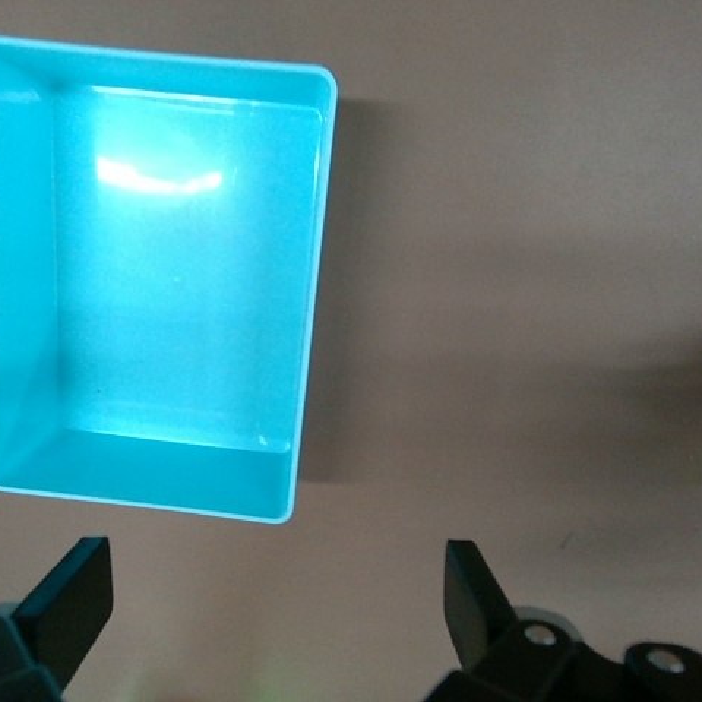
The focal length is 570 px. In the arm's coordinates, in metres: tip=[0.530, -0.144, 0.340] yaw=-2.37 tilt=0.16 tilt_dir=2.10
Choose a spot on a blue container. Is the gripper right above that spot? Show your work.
Blue container: pixel (9, 293)
Spot straight below the gripper: (310, 365)
Gap right in the picture ≈ -0.231 m
Gap up in the picture ≈ 0.051 m
Picture right, in the arm's axes = (cos(yaw), sin(yaw)) = (cos(-2.37), sin(-2.37)) = (-0.717, -0.697)
Picture up, in the arm's axes = (-sin(yaw), cos(yaw)) = (0.697, -0.717)
Move = gap right × picture right + gap up × picture up = -0.231 × (-0.717, -0.697) + 0.051 × (0.697, -0.717) = (0.201, 0.124) m
Goal = tip + move = (0.530, -0.144) + (0.201, 0.124) = (0.731, -0.020) m
Length of the move = √(0.201² + 0.124²) = 0.236 m
Lined up (within 0.02 m)? 0.236 ≥ 0.02, so no
